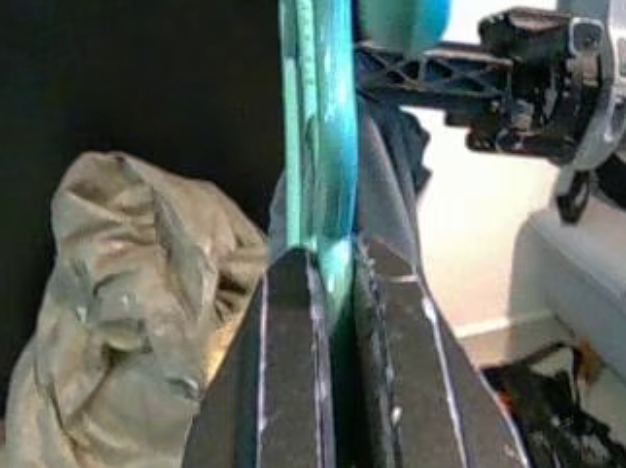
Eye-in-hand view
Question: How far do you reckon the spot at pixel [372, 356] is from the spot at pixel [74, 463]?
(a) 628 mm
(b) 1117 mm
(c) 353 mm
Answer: (b)

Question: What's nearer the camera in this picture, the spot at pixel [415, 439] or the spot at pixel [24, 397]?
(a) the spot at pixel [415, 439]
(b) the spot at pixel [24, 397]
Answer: (a)

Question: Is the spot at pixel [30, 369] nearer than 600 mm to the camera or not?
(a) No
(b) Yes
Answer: (a)

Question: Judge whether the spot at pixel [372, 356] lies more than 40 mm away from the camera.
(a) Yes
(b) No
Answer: (a)

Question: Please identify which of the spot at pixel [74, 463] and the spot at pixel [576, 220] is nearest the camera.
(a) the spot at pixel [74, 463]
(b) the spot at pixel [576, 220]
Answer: (a)

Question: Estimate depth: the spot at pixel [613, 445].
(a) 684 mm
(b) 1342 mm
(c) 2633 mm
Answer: (b)

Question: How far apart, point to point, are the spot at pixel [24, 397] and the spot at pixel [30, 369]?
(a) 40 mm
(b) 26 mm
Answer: (a)

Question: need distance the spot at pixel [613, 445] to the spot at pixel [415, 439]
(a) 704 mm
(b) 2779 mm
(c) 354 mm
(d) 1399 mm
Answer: (d)

